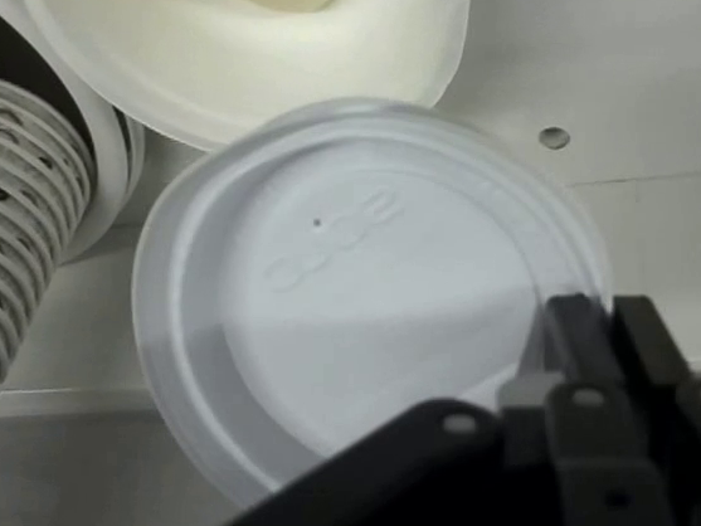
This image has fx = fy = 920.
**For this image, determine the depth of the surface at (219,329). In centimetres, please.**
The range from the camera to the surface at (219,329) is 20.4 centimetres.

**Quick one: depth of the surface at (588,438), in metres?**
Along the camera's viewing axis, the surface at (588,438) is 0.114 metres out.

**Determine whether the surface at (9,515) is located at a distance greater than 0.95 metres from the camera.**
No

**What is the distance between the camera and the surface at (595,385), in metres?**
In this image, the depth of the surface at (595,385) is roughly 0.126 metres.

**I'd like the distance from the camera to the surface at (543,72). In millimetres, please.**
Measured from the camera, the surface at (543,72) is 385 millimetres away.

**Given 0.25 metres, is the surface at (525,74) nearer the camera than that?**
No

